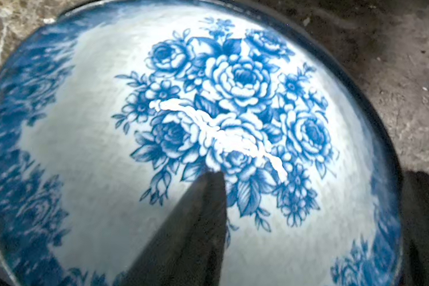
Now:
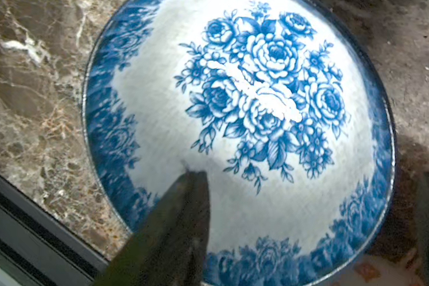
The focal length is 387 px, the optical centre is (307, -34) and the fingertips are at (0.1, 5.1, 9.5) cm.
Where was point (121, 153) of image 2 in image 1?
[41, 229]
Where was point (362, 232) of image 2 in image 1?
out of view
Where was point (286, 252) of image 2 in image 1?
out of view
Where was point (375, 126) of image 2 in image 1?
[375, 176]
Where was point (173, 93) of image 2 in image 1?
[113, 136]
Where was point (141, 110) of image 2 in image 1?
[69, 167]
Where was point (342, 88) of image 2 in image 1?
[327, 119]
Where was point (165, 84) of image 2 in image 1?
[101, 127]
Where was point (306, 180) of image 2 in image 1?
[286, 228]
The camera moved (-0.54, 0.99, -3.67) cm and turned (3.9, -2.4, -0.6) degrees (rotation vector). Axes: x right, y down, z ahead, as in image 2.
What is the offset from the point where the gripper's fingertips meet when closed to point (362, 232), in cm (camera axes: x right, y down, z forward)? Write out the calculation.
Same point in image 1: out of view, so can't triangulate
Depth ≈ 13.7 cm
Right of the camera ≈ 2.0 cm
Down from the camera ≈ 8.8 cm
Offset = (right, down, depth) − fingertips = (2.0, 8.8, 13.7) − (0.1, 5.1, 9.5) = (1.9, 3.7, 4.2) cm
Is that point where the fingertips would close? no
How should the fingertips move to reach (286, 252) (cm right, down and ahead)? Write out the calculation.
Same point in image 1: out of view, so can't triangulate
Depth ≈ 15.4 cm
Right of the camera ≈ -0.8 cm
Down from the camera ≈ 10.6 cm
Offset = (right, down, depth) − fingertips = (-0.8, 10.6, 15.4) − (0.1, 5.1, 9.5) = (-0.9, 5.5, 5.9) cm
Is that point where the fingertips would close? no
